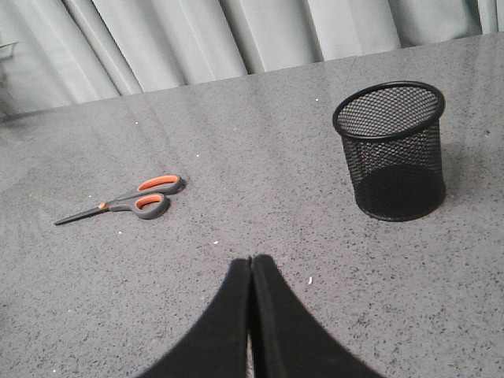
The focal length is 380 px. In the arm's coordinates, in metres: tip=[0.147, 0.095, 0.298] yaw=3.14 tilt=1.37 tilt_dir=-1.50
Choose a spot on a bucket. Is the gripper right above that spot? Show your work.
Bucket: at (394, 153)
Where the gripper would land: below the image
Gap right in the image: about 0.084 m
Gap up in the image: about 0.181 m
Image right, in the arm's axes = (cos(yaw), sin(yaw)) = (cos(3.14), sin(3.14)) = (-1.000, 0.002)
Image up, in the arm's axes = (-sin(yaw), cos(yaw)) = (-0.002, -1.000)
Move = gap right * image right + gap up * image up = 0.084 * (-1.000, 0.002) + 0.181 * (-0.002, -1.000) = (-0.084, -0.181) m
Goal = tip + move = (0.147, 0.095) + (-0.084, -0.181) = (0.063, -0.086) m
Distance to move = sqrt((-0.084)^2 + (-0.181)^2) = 0.200 m
Lined up (within 0.02 m)? 0.200 >= 0.02, so no
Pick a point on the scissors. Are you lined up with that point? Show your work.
Scissors: at (125, 201)
Where the gripper would land: below the image
Gap right in the image: about -0.238 m
Gap up in the image: about 0.347 m
Image right, in the arm's axes = (cos(yaw), sin(yaw)) = (cos(3.14), sin(3.14)) = (-1.000, 0.002)
Image up, in the arm's axes = (-sin(yaw), cos(yaw)) = (-0.002, -1.000)
Move = gap right * image right + gap up * image up = -0.238 * (-1.000, 0.002) + 0.347 * (-0.002, -1.000) = (0.237, -0.347) m
Goal = tip + move = (0.147, 0.095) + (0.237, -0.347) = (0.384, -0.252) m
Distance to move = sqrt(0.237^2 + (-0.347)^2) = 0.420 m
Lined up (within 0.02 m)? 0.420 >= 0.02, so no
